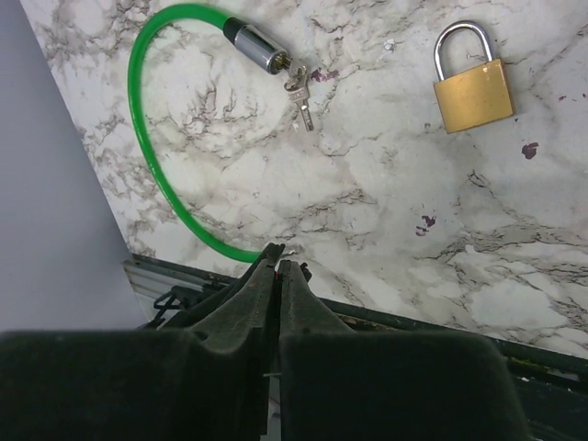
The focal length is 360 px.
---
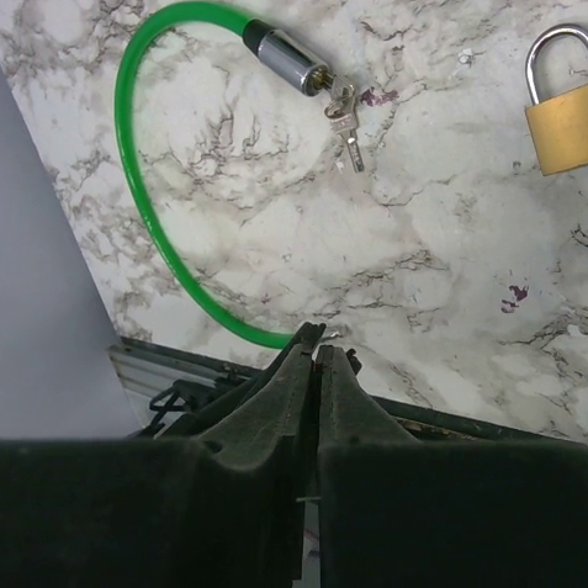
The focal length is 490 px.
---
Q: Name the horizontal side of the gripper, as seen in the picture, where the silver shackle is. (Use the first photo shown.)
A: right
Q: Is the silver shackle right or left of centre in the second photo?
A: right
